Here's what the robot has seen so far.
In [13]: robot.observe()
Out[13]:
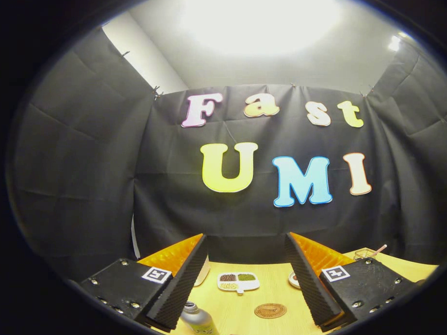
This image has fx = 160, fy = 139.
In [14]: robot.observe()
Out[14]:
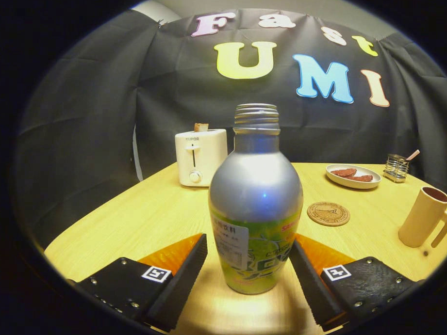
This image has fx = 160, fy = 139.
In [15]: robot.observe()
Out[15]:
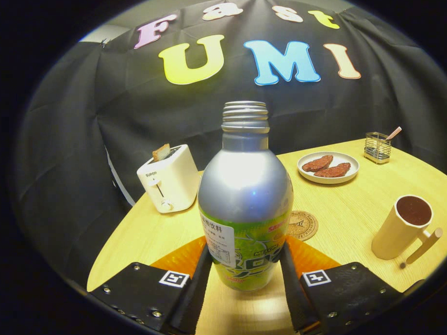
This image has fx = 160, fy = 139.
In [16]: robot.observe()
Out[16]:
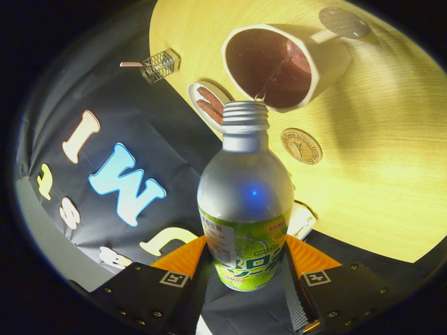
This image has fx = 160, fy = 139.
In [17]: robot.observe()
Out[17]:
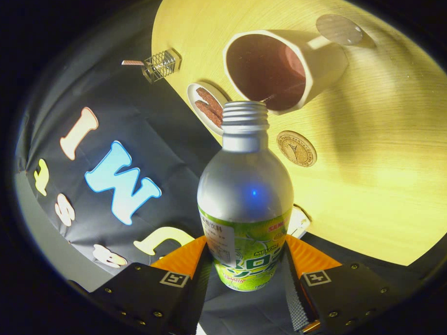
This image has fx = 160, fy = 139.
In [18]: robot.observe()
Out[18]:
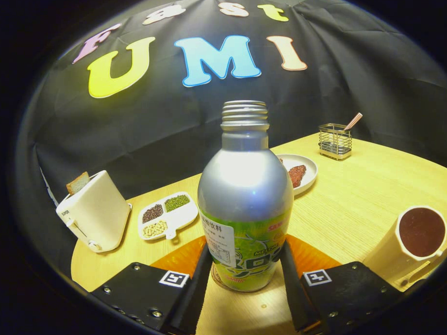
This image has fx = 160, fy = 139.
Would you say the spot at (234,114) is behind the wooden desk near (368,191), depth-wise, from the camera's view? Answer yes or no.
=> no
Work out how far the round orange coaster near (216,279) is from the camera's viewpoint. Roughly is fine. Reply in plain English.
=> The camera is 0.15 m from the round orange coaster near (216,279).
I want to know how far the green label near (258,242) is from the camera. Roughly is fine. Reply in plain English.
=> Depth: 0.09 m.
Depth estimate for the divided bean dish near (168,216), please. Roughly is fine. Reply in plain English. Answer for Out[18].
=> Looks like 0.31 m.
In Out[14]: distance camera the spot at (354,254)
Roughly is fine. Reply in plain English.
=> About 0.13 m.
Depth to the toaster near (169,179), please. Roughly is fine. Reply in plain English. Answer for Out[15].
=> About 0.37 m from the camera.
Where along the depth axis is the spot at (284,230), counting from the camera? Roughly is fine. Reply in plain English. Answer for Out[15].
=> That's 0.09 m.
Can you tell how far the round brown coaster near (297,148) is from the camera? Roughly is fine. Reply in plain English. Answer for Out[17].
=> It's 0.30 m away.
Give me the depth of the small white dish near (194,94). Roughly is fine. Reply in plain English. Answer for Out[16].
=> It's 0.44 m away.
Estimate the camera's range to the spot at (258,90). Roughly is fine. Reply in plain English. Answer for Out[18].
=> 0.60 m.
